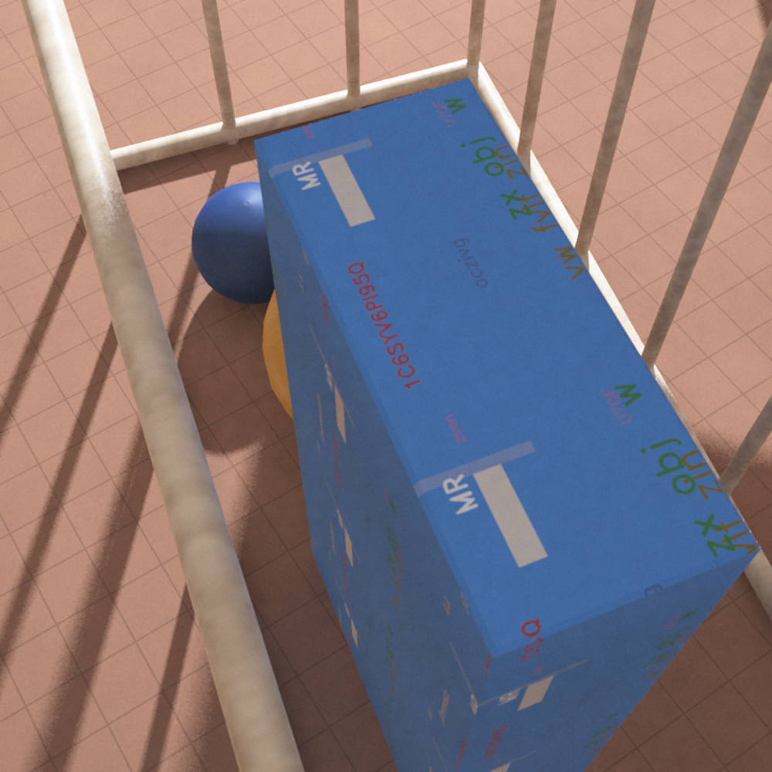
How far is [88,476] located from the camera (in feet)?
1.095

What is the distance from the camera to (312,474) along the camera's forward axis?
25.0 centimetres

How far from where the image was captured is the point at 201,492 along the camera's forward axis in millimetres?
149

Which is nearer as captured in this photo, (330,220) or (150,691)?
(330,220)

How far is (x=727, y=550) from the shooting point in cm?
13.5

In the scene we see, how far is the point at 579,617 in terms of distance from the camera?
0.131 metres

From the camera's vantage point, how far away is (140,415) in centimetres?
15.6

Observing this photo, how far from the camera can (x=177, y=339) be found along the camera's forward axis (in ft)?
1.180

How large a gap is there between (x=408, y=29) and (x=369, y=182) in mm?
293

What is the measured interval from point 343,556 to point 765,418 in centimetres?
11.7

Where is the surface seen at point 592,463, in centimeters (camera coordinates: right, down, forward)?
(2.7, 1.0, 14.1)

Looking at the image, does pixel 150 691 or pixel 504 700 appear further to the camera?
pixel 150 691

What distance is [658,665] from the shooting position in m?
0.176

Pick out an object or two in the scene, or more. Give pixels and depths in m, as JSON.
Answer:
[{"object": "box", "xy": [479, 444], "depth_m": 0.143}]

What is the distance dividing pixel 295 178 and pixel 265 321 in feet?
0.491

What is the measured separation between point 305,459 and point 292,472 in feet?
0.270

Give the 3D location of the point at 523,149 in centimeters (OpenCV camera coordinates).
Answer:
(4.9, -8.5, 38.8)

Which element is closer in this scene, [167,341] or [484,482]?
[484,482]
